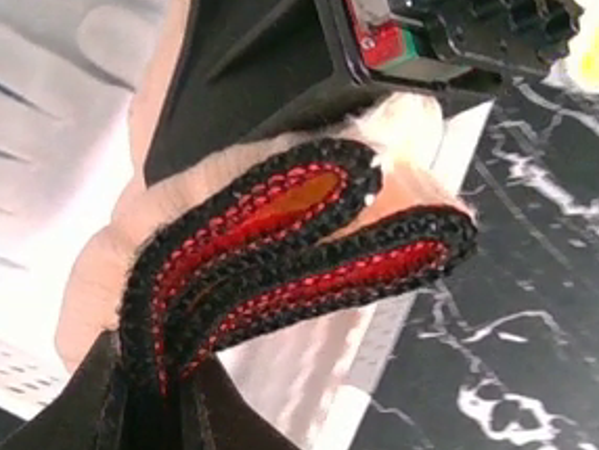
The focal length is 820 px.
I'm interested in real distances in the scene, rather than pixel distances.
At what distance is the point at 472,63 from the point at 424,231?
48mm

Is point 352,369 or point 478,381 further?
point 478,381

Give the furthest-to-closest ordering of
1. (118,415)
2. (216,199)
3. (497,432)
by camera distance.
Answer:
1. (497,432)
2. (216,199)
3. (118,415)

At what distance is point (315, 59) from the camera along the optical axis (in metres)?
0.176

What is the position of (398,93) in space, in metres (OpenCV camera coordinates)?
(0.019, -0.026, 0.167)

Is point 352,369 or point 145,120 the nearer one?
point 145,120

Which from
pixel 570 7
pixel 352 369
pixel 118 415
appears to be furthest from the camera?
pixel 352 369

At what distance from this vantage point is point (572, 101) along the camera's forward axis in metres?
0.407

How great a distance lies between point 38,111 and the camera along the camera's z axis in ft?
1.346

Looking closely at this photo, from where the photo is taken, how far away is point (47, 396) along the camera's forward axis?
0.343 m

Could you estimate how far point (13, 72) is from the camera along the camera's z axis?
412 millimetres

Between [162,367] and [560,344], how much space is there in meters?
0.308

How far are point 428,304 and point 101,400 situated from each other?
0.307 metres

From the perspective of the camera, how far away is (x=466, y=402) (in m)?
0.393

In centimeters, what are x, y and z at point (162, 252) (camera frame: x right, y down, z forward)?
(-2.1, 0.4, 12.6)

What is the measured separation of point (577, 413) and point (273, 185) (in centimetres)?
30.4

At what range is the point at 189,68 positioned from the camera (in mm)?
201

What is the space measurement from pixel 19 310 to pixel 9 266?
0.076ft

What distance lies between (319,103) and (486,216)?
0.253m

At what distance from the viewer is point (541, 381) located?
1.289ft

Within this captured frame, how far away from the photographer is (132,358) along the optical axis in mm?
120

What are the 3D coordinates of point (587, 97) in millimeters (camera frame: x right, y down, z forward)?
(130, -58, 406)

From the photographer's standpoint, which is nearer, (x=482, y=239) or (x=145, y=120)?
(x=145, y=120)
